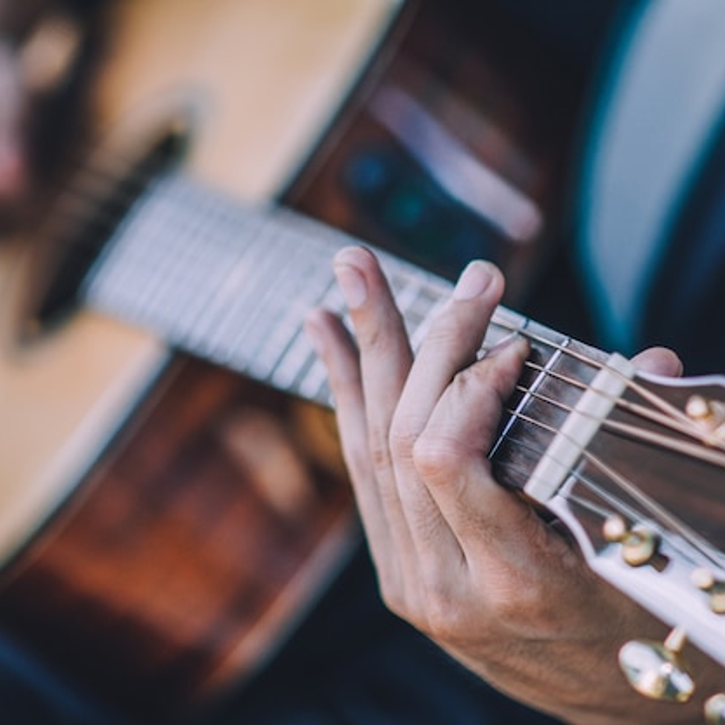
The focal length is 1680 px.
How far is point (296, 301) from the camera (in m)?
0.616
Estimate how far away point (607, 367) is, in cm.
45.9
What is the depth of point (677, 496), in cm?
44.5
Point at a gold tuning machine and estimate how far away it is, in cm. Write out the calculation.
Pixel: (658, 668)
Edge pixels: (626, 642), (692, 694)
Apparent span = sqrt((692 - 626)^2 + (694 - 642)^2) = 84 px
Real span ≈ 2.2 cm
Distance from the camera = focal length * real span / apparent span = 1680 * 2.2 / 84 = 44.0 cm
